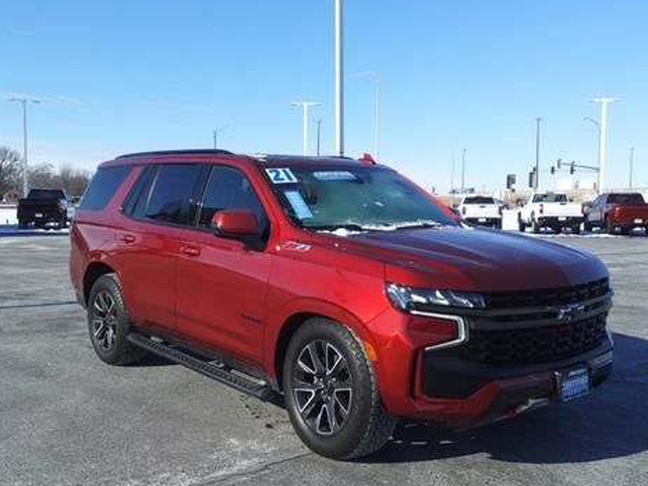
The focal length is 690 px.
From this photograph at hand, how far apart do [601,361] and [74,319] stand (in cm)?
650

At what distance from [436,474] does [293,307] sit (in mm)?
1248

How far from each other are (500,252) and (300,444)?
1709 millimetres

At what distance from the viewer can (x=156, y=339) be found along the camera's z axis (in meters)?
5.81

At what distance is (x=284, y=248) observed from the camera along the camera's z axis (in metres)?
4.30

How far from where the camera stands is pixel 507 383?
358cm

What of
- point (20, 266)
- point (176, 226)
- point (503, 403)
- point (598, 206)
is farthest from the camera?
point (598, 206)

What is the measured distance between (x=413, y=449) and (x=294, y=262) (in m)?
1.35

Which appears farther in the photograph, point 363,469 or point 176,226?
point 176,226

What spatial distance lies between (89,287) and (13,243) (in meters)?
17.9

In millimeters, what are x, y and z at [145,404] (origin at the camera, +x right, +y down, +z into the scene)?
(-1323, 1200, 5123)

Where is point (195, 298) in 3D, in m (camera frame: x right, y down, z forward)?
(-0.93, 0.41, 5.03)

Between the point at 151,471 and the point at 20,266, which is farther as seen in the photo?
the point at 20,266

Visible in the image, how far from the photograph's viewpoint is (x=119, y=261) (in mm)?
6079

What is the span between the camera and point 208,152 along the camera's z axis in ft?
18.0

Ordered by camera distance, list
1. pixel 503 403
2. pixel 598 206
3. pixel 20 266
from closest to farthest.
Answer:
pixel 503 403 → pixel 20 266 → pixel 598 206

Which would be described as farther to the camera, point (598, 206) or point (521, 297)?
point (598, 206)

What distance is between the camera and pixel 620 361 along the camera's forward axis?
642 cm

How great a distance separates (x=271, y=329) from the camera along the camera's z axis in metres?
4.31

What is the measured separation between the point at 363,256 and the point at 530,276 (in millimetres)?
912

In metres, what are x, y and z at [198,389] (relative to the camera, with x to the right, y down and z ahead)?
(-1.01, 1.17, 5.54)

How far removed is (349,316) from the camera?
3776 mm

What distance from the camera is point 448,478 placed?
3.79 metres
